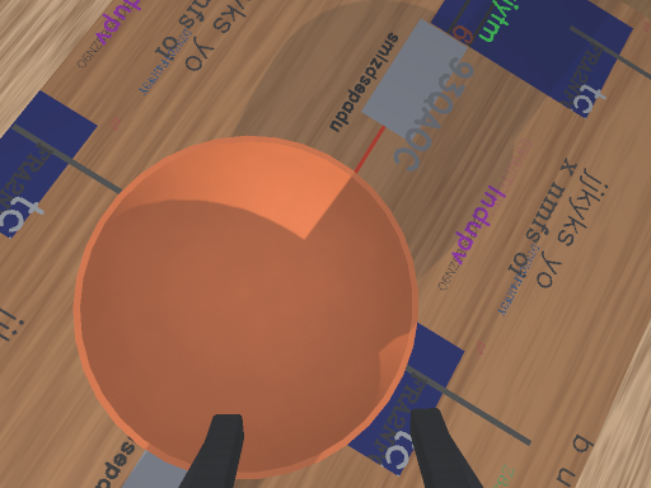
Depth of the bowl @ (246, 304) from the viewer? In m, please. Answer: 0.260 meters
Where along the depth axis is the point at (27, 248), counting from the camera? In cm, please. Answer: 25.6 centimeters
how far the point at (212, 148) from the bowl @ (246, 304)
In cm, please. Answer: 9.5 centimeters
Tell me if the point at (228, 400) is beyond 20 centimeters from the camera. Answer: yes
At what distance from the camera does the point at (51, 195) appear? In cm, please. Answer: 26.2 centimeters
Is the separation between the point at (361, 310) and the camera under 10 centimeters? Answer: no
